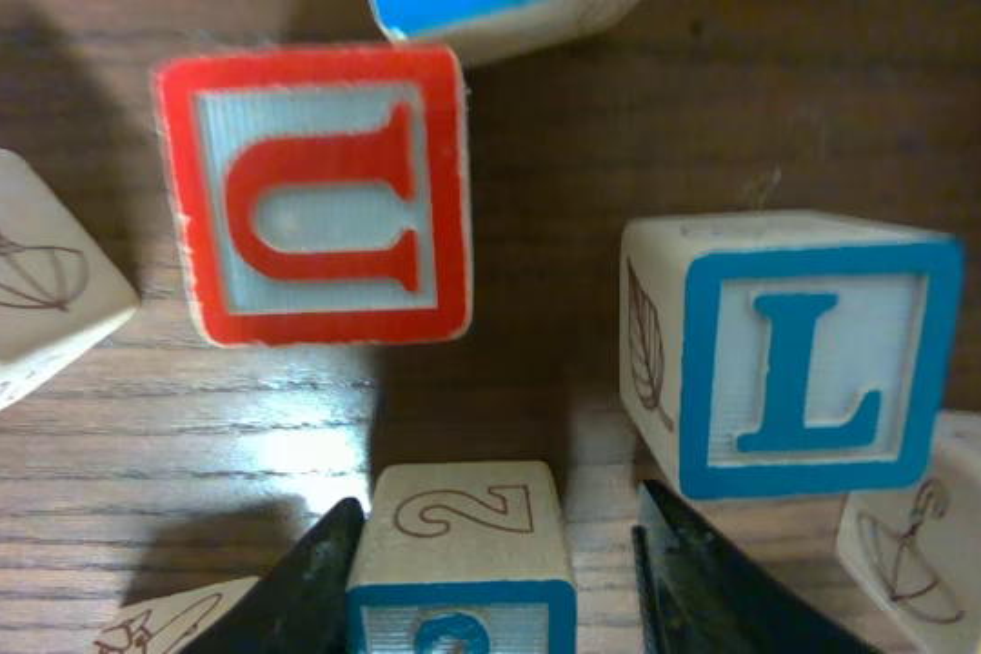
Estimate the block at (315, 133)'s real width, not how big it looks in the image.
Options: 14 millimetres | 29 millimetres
29 millimetres

